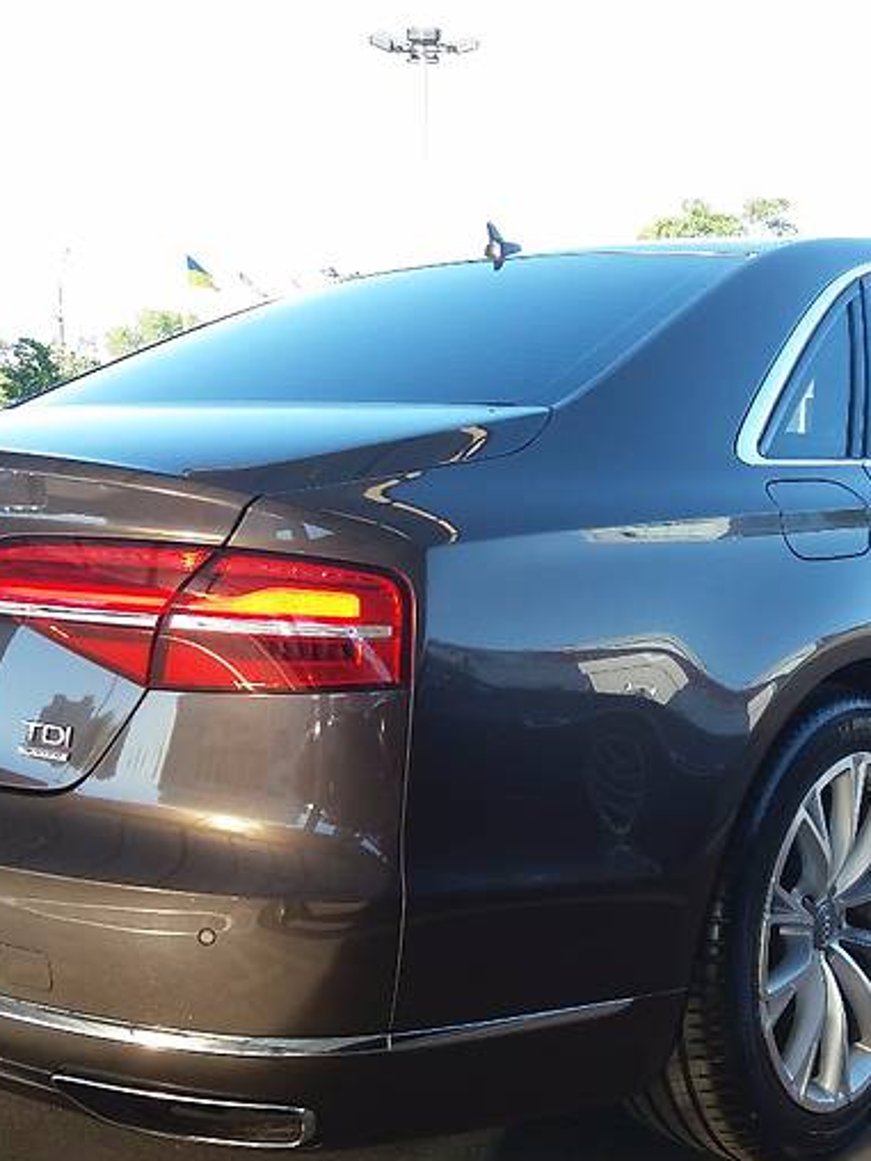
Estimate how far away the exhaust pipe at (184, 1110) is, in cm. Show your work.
Endpoints: (58, 1096), (316, 1131)
Actual size ~ 28.3 cm
Apparent size = sqrt((316 - 58)**2 + (1131 - 1096)**2) = 260 px
Focal length ~ 1480 px
Depth = focal length * actual size / apparent size = 1480 * 28.3 / 260 = 161.1 cm
